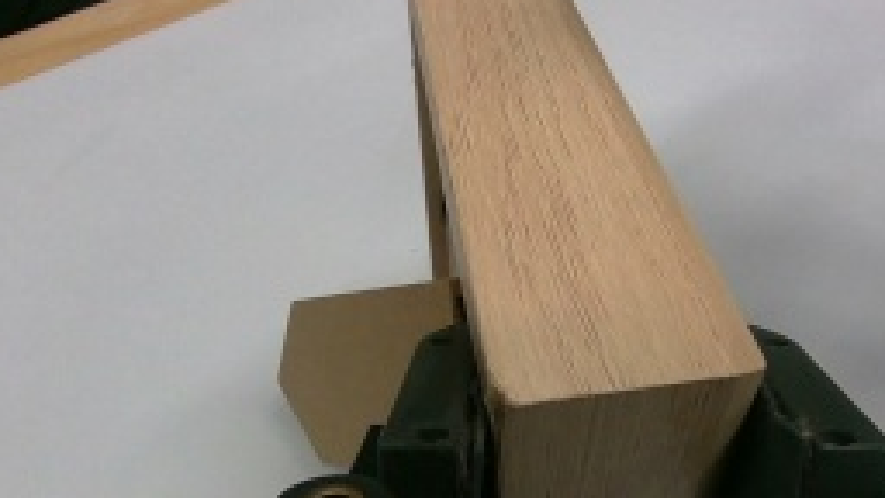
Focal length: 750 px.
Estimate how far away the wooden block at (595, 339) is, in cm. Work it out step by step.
True size ≈ 2.5 cm
Opposite edges: (478, 354), (746, 321)
Size in the image = √((746 - 478)² + (354 - 321)²) = 270 px
Distance from the camera = focal length × true size / size in the image = 750 × 2.5 / 270 = 6.9 cm
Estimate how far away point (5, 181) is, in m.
0.29
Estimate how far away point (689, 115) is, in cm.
32.8
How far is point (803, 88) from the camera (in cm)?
34.5
